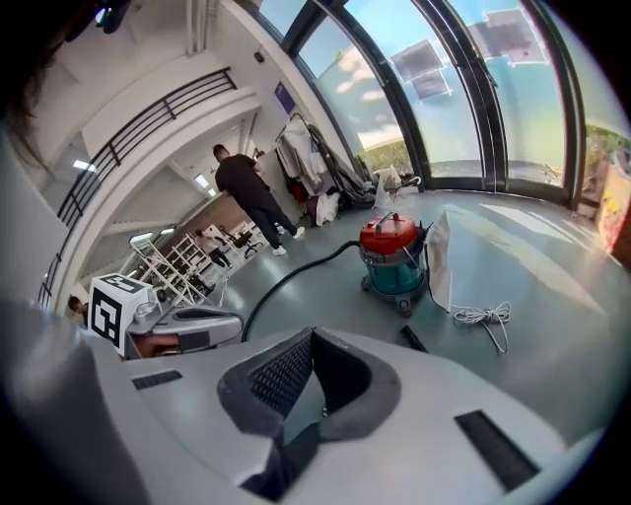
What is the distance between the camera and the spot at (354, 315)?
83.5 centimeters.
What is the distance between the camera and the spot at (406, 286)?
65.5 centimeters.
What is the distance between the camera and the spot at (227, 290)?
207.8 centimeters.
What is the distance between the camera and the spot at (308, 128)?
151.0 centimeters.
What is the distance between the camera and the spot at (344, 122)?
161.5 centimeters.
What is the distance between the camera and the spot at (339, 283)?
109.6 centimeters.
